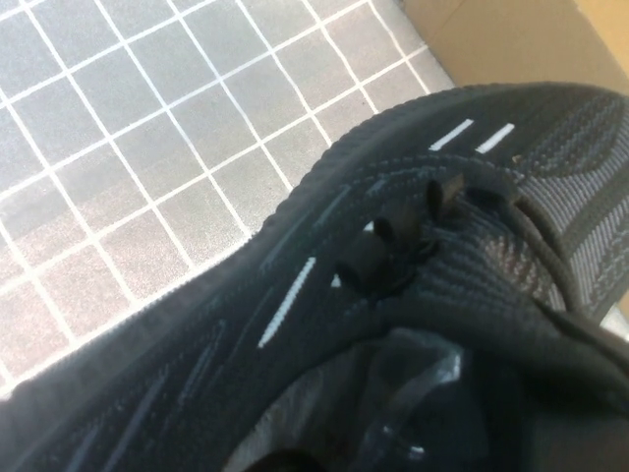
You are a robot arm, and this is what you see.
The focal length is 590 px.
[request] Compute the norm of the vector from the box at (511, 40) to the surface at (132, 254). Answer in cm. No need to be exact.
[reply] Around 25 cm, point to point.
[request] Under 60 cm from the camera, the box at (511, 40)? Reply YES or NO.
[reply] YES.
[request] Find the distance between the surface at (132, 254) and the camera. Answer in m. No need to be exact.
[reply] I'd estimate 0.35 m.
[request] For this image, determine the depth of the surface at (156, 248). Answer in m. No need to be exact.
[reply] I'd estimate 0.36 m.
